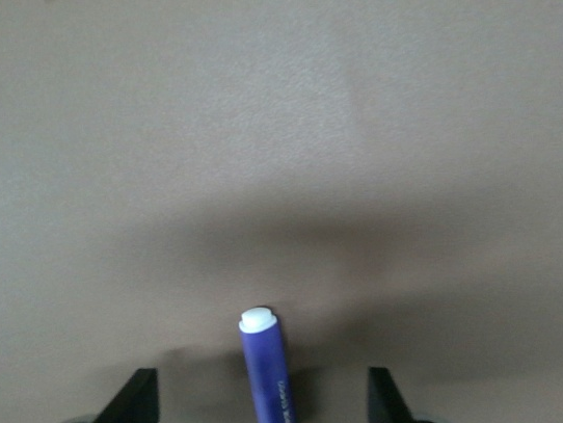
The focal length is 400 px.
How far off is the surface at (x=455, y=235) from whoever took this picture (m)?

0.153 m

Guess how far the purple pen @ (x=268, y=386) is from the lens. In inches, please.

6.1 in

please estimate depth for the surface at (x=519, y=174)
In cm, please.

14.9 cm

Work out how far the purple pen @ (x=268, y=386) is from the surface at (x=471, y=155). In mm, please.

118 mm

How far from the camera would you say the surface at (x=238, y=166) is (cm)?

15.7 cm

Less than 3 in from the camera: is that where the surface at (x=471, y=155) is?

no

